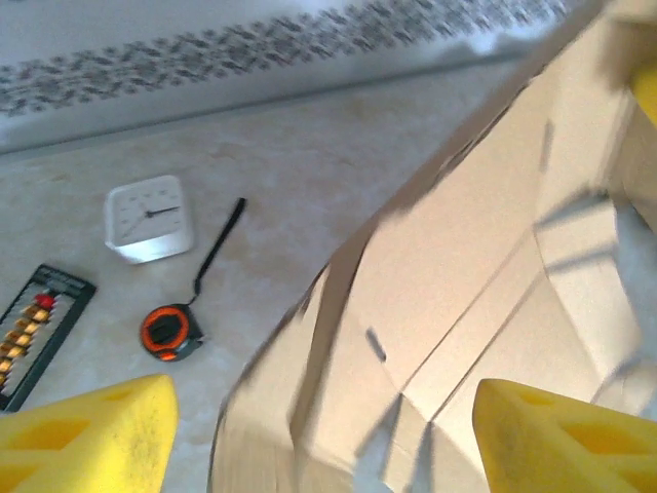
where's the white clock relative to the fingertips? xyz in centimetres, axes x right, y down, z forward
(-19.9, -7.6, 36.3)

